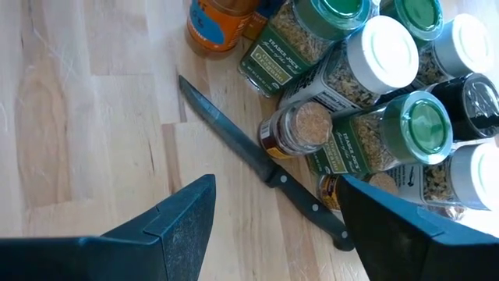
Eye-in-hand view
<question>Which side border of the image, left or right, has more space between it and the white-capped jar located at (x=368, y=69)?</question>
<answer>Left.</answer>
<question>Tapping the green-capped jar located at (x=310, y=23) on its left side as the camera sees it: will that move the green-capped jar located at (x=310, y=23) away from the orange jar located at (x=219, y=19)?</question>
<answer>Yes.</answer>
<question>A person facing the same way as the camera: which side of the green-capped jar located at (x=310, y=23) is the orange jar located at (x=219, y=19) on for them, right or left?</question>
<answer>Left.</answer>
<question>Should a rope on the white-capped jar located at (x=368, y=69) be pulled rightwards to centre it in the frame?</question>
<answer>No.</answer>
